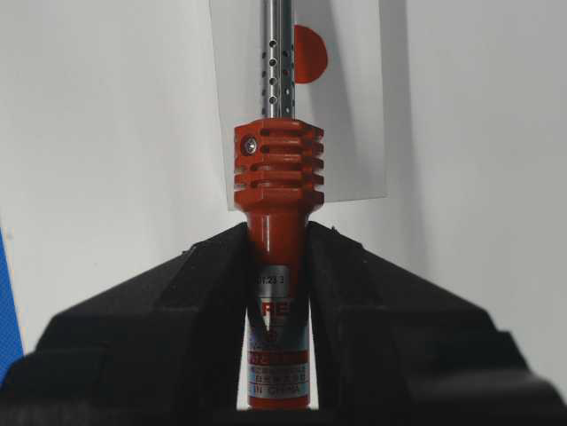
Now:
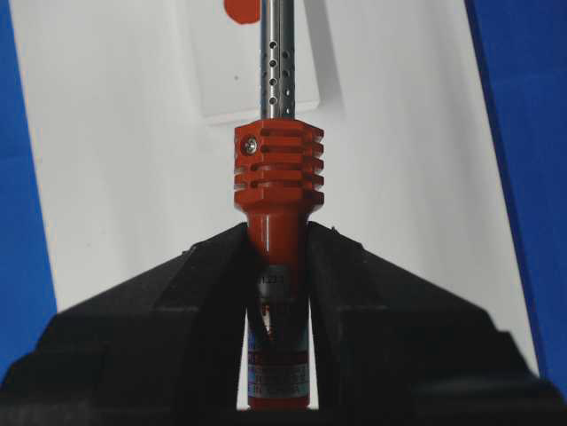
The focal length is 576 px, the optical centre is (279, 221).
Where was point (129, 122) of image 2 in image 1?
[128, 192]
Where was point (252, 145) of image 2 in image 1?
moved
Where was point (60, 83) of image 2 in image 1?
[36, 131]
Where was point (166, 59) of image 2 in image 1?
[181, 108]
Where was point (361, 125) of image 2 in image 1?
[433, 216]
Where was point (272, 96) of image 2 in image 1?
moved
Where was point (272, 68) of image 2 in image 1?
moved
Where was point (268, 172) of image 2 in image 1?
moved
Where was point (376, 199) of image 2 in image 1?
hidden
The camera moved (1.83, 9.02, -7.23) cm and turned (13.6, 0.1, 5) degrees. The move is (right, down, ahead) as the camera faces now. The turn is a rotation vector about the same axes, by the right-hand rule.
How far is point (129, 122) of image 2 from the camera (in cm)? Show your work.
Same point in image 1: (128, 192)
Lens distortion: small
With the camera's turn undone = (128, 192) rotated by (-13.6, -0.1, -5) degrees = (128, 344)
Disparity in y = 344 - 122 = 222 px
Pixels from centre = 344 - 221 = 123 px
Depth = (focal length × move down - pixels from centre × move ahead) / disparity = (576 × 9.02 - 123 × (-7.23)) / 222 = (5195.52 - (-889.29)) / 222 = 6084.81 / 222 = 27.4 cm
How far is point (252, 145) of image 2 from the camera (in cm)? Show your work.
Same point in image 1: it moved, so can't triangulate
Depth by eye ≈ 15.3 cm
